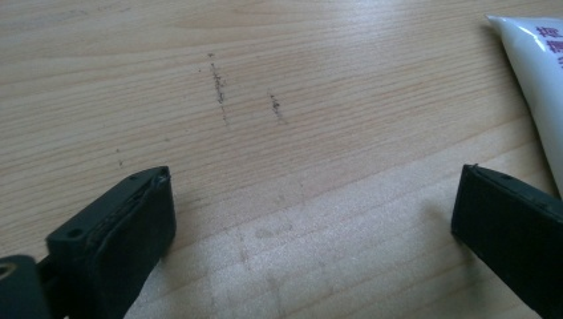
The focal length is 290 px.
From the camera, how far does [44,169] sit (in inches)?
4.19

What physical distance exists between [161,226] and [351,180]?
6.4cm

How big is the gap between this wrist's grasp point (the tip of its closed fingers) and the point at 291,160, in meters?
0.01

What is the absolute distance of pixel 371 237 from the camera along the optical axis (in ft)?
0.31

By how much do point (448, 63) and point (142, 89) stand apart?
13.5 centimetres

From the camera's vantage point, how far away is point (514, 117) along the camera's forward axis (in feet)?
0.38

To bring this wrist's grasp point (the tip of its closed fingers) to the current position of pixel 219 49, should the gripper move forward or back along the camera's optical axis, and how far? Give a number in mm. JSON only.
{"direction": "forward", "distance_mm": 20}

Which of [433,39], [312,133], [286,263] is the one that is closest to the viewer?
[286,263]

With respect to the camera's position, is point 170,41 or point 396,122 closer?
point 396,122

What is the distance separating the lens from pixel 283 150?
0.11m

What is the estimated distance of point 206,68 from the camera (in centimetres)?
12.8

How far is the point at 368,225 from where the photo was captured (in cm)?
9.6

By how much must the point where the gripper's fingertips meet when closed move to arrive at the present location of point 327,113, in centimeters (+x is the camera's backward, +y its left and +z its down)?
(-0.4, -0.8, -2.5)

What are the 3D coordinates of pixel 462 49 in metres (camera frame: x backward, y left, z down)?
(-0.132, -0.084, -0.050)

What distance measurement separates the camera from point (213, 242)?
0.10 metres

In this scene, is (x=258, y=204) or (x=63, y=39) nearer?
(x=258, y=204)

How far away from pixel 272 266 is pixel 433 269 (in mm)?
51

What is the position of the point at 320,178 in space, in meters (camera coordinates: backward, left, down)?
(-0.104, -0.015, 0.007)

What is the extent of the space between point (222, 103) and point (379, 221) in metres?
0.08

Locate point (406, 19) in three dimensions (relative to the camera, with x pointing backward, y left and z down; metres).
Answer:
(-0.141, -0.063, -0.069)

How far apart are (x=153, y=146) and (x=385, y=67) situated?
0.10 m

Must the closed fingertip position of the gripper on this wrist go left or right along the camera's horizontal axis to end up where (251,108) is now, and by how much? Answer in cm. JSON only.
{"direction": "left", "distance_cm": 2.2}

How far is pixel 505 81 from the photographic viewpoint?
0.12 metres

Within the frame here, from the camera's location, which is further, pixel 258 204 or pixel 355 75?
pixel 355 75

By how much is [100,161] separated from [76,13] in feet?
0.30

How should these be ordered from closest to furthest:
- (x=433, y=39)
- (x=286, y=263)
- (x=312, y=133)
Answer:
(x=286, y=263), (x=312, y=133), (x=433, y=39)

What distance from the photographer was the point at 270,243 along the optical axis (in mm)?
94
